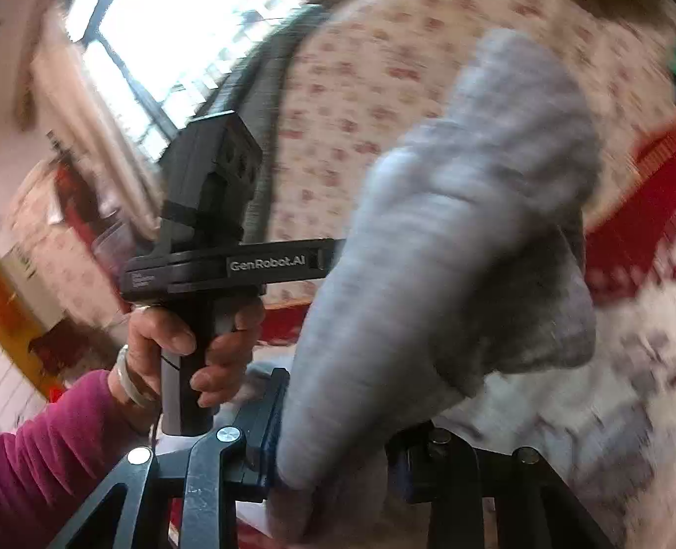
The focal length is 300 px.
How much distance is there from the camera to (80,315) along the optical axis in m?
1.294

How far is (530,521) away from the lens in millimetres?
41

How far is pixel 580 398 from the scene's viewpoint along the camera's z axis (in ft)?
0.549

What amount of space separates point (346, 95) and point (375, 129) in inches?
3.54

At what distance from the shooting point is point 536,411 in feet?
0.612

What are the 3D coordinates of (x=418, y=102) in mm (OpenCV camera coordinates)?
(133, -283, 428)

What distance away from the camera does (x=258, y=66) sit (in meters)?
0.524

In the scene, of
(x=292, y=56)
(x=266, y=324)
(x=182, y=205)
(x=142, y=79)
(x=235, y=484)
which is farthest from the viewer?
(x=142, y=79)

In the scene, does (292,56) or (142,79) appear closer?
(292,56)

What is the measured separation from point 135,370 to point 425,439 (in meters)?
0.205

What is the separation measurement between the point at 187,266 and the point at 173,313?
0.041 m

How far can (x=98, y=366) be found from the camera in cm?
124.1

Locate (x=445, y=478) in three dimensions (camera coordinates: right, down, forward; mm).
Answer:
(28, 51, 61)

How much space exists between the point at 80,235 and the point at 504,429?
1587 millimetres

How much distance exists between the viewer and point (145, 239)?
3.605 feet

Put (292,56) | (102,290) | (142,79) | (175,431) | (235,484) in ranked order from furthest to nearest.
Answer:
(102,290) > (142,79) > (292,56) > (175,431) > (235,484)

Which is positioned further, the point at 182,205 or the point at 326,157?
the point at 326,157

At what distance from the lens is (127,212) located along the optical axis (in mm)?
1015

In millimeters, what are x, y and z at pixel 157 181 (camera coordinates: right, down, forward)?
(-765, -414, 1091)

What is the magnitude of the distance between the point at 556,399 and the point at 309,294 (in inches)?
19.41

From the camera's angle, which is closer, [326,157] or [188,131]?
[188,131]

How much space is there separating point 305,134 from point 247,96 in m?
0.183

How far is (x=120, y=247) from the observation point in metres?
0.990
